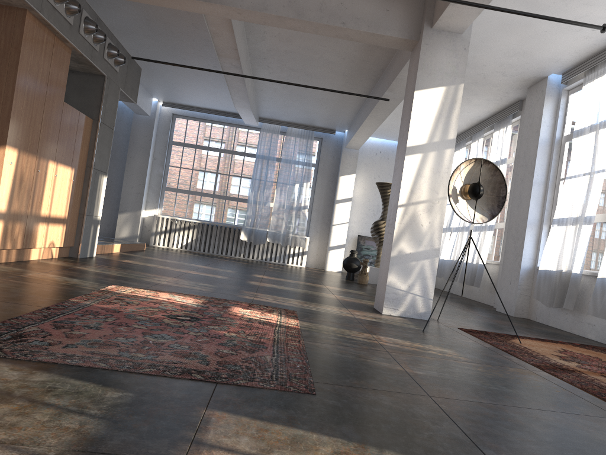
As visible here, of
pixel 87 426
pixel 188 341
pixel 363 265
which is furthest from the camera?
pixel 363 265

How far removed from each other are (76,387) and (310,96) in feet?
34.1

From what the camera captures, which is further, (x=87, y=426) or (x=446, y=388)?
(x=446, y=388)

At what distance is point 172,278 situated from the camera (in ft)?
22.4

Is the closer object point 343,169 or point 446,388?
point 446,388

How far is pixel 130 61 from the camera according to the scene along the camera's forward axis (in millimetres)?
8689

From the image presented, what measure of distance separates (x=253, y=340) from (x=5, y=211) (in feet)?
12.4

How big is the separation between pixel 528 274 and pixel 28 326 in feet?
24.6

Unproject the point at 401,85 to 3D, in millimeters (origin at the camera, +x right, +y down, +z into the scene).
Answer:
(1243, -2503, 8563)

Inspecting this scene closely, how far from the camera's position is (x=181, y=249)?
14436 millimetres

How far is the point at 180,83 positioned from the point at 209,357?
10658 millimetres

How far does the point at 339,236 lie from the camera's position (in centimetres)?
1478

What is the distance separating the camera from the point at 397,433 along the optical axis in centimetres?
214

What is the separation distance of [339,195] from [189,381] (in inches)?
494

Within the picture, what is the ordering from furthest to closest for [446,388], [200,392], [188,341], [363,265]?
[363,265]
[188,341]
[446,388]
[200,392]

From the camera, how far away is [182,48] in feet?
32.3

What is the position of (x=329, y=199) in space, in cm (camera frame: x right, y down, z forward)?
(11, -113, 1514)

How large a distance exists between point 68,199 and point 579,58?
25.0 feet

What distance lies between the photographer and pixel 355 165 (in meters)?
14.8

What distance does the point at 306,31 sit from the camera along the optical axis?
21.8 ft

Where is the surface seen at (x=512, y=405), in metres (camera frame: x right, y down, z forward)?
(1.02, 0.91, 2.85)

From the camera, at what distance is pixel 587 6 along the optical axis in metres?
6.23

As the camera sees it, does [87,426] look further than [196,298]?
No
